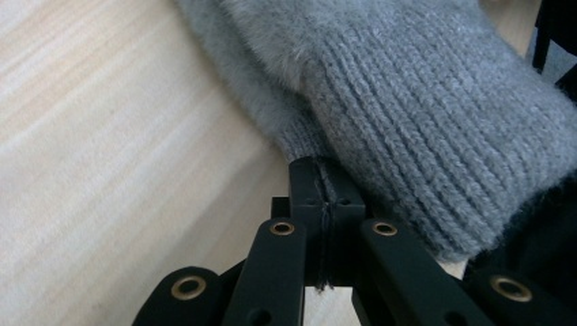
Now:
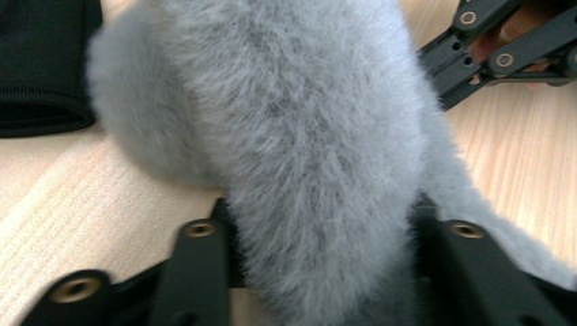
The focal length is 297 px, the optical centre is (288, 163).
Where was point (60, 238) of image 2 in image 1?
[76, 18]
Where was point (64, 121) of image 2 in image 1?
out of view
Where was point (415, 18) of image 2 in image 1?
out of view
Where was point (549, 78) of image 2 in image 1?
moved
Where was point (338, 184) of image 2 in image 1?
out of view
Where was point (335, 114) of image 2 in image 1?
out of view
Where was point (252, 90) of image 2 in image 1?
out of view
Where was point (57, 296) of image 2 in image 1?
on the gripper
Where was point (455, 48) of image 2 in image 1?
moved
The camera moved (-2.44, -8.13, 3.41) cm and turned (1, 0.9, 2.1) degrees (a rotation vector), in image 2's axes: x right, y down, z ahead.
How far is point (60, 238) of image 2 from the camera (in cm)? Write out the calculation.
Match in image 1: (76, 18)
Lens distortion: small
Corrected for the turn = (76, 18) rotated by (-1, -0.9, -2.1) degrees = (66, 31)
Shift in y = 31 − 238 = -207 px
Pixels from centre = 31 − 163 = -132 px
Depth = (focal length × move down − pixels from centre × move ahead) ÷ shift = (297 × (-8.13) − (-132) × 3.41) ÷ (-207) = (-2414.61 − (-450.12)) ÷ (-207) = -1964.49 ÷ (-207) = 9.5 cm
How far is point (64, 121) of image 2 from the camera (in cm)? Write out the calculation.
Match in image 1: out of view, so can't triangulate
Depth by eye ≈ 10.0 cm
